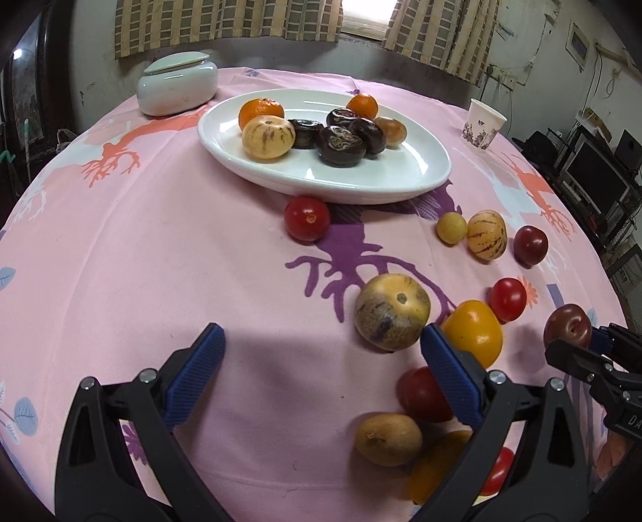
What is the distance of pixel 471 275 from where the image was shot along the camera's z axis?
164mm

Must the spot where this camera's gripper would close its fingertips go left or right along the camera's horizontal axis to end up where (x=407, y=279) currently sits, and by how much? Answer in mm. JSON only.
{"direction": "right", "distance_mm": 45}

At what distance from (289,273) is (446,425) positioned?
12.7cm

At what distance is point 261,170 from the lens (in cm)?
14.1

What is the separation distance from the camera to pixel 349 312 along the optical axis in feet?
0.437

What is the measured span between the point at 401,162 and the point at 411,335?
194 millimetres

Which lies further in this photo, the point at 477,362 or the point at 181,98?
the point at 181,98

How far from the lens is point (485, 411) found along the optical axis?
2.05 inches

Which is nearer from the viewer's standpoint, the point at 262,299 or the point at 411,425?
the point at 411,425

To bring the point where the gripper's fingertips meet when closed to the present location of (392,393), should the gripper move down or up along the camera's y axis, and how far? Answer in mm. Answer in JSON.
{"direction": "down", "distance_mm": 36}

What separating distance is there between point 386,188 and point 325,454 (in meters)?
0.150

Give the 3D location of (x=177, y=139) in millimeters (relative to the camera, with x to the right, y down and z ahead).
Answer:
(-160, -128, 219)

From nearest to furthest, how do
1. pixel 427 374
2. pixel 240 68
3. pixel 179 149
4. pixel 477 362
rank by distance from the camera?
pixel 477 362 < pixel 427 374 < pixel 179 149 < pixel 240 68

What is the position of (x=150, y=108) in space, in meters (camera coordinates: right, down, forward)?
(-0.251, -0.215, 0.250)

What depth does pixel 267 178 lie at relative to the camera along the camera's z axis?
145 millimetres

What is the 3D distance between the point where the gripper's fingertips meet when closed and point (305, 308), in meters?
0.010

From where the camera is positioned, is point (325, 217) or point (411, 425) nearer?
point (411, 425)

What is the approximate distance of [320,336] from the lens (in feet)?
0.401

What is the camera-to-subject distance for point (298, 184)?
5.56 inches

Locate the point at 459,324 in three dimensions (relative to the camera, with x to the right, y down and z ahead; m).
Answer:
(0.071, 0.035, 0.107)

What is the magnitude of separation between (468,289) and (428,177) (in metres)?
0.111

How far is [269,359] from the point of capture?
11.0 centimetres

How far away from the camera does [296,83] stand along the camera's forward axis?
0.386 meters

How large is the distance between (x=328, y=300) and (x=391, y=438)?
81mm

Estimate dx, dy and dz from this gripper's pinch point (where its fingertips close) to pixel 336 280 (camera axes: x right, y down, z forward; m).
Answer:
(0.010, -0.020, 0.013)

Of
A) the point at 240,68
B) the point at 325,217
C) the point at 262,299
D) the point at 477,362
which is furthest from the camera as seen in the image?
the point at 240,68

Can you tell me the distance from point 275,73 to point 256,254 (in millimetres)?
479
